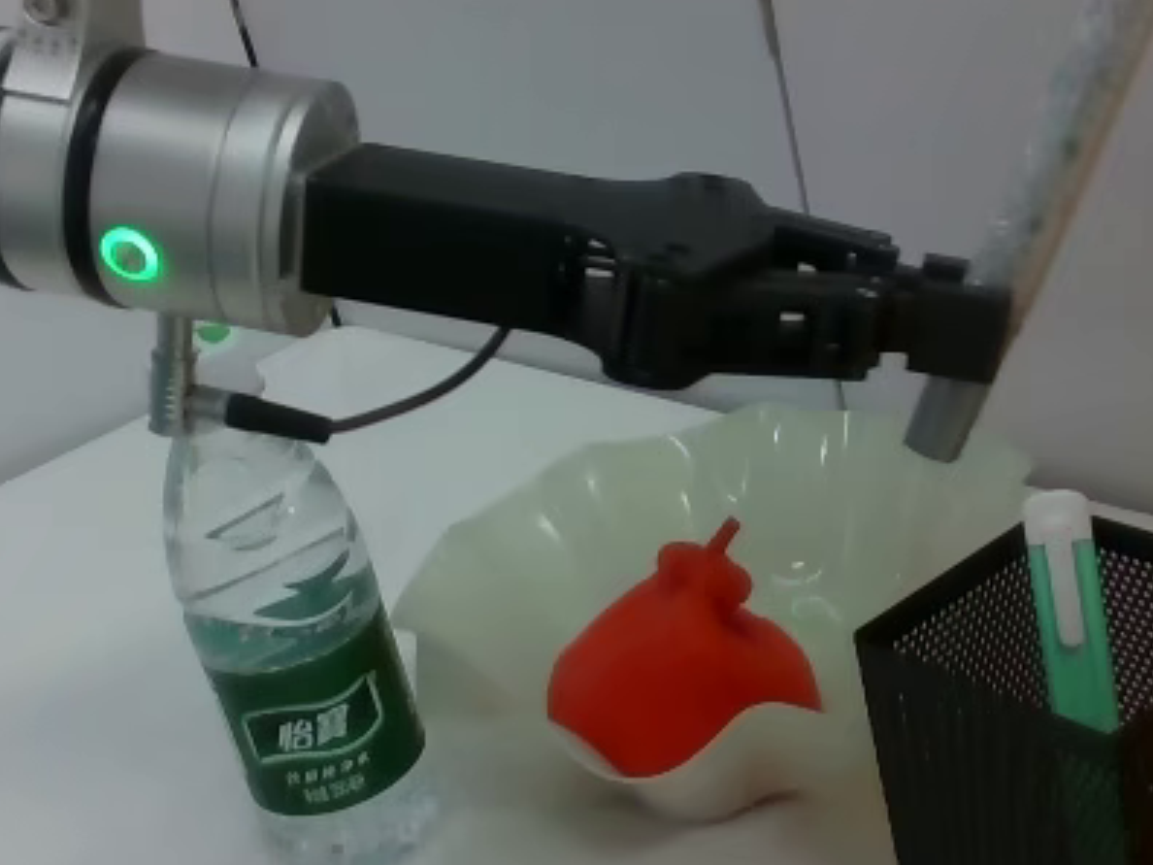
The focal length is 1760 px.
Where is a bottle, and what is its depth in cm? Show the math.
Position in the image: (269, 554)
Edges: (208, 670), (382, 612)
Apparent size = √((382 - 208)² + (670 - 612)²) = 183 px
Actual size ≈ 5.5 cm
Distance = focal length · actual size / apparent size = 1760 · 5.5 / 183 = 52.9 cm
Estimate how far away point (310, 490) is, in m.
0.52
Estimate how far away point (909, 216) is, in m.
0.68
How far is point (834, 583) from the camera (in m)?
0.63
